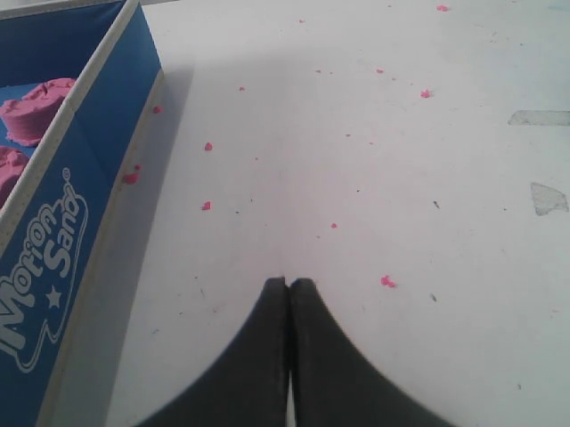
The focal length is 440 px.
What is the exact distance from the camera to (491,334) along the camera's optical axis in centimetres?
23.8

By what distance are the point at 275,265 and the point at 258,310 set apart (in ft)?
0.616

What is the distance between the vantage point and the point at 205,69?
0.482m

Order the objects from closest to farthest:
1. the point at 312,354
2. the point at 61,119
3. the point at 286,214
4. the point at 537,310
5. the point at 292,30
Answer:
the point at 312,354 → the point at 537,310 → the point at 61,119 → the point at 286,214 → the point at 292,30

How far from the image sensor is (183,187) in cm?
34.7

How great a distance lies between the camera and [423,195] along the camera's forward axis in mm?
313

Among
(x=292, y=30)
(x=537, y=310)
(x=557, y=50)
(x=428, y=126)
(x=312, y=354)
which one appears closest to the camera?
(x=312, y=354)

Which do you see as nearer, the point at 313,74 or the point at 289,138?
the point at 289,138

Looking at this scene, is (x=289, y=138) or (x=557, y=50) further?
(x=557, y=50)

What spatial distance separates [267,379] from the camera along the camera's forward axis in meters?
0.071

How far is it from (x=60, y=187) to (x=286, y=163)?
0.537ft

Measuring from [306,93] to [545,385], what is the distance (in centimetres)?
30.1

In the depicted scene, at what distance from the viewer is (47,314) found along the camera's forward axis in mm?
246

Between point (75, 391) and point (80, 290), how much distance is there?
6.5 centimetres

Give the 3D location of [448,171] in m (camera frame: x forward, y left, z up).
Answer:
(0.328, -0.123, 0.017)

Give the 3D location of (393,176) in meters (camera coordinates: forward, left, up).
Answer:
(0.329, -0.082, 0.013)

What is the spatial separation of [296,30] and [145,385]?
0.424m

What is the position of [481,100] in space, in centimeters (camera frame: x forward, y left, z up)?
(38.7, -17.3, 8.1)

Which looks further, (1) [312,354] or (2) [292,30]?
(2) [292,30]

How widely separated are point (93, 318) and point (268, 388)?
239mm

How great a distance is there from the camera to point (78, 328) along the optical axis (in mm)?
269

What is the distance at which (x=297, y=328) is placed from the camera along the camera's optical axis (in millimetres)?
89

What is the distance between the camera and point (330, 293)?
0.265 metres
